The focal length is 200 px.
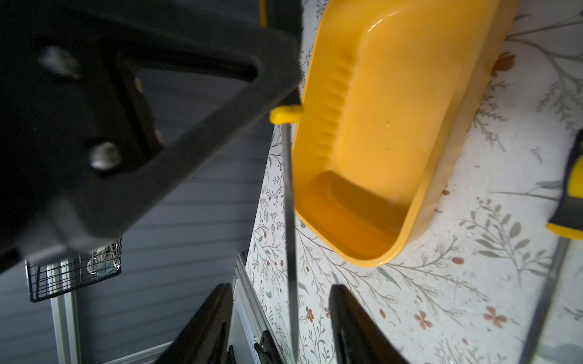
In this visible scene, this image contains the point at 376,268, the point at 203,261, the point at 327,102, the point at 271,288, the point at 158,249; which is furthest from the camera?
the point at 203,261

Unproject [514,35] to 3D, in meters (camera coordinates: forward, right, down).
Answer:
(0.151, 0.173, -0.099)

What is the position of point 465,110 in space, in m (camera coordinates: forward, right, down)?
(0.151, 0.136, -0.047)

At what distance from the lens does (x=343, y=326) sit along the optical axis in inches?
3.08

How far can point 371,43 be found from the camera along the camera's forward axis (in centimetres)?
25.2

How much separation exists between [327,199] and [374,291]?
11.6cm

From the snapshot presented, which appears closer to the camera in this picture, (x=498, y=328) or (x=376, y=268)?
(x=498, y=328)

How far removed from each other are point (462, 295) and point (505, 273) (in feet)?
0.113

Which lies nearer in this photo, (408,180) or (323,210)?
(408,180)

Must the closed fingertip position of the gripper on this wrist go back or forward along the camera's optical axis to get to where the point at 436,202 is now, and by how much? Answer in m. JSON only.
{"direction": "forward", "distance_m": 0.080}

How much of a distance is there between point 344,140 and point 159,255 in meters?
0.487

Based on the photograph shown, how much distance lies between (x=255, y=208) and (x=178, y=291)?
29.5 cm

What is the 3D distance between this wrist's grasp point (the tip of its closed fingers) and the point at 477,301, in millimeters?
170

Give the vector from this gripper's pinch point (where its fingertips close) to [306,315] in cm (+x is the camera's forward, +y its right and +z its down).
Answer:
(23.7, 3.9, 15.7)

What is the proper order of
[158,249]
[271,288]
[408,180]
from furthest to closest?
[158,249], [271,288], [408,180]

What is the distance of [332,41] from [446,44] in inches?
4.81

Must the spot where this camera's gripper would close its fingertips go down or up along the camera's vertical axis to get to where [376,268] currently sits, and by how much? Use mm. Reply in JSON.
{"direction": "down", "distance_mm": 46}

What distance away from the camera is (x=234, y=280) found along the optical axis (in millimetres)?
620

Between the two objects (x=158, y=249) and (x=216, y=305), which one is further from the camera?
(x=158, y=249)

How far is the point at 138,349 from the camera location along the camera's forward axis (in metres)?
0.563

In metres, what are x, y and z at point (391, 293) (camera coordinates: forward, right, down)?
(0.216, 0.116, 0.114)

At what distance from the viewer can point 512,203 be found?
0.483 feet

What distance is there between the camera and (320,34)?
24.9 cm

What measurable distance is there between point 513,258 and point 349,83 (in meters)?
0.230

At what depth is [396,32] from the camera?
22.5cm

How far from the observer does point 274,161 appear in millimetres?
442

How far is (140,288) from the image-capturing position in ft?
1.639
